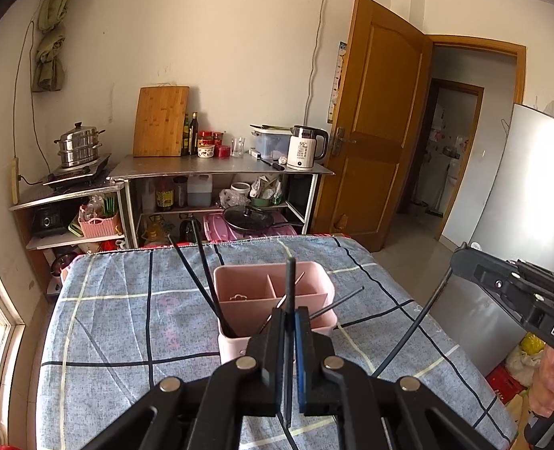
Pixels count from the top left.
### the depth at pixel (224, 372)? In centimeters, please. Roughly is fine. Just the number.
7

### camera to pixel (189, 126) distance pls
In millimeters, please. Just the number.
1364

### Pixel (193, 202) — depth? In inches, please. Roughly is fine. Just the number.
59

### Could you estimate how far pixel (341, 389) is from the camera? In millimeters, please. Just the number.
63

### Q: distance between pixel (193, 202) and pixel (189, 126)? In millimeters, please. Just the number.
477

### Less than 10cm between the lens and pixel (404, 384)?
yes

